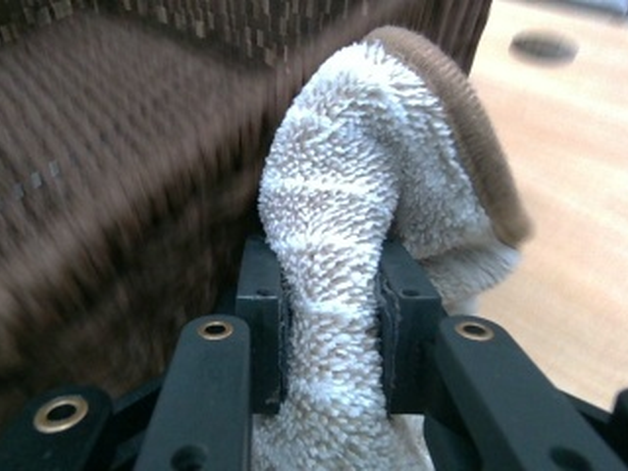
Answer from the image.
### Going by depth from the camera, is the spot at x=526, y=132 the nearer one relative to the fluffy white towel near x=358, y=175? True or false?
False.

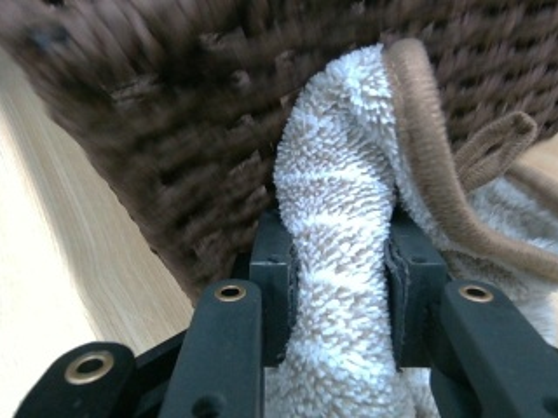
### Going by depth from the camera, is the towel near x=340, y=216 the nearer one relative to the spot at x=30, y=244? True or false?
True.

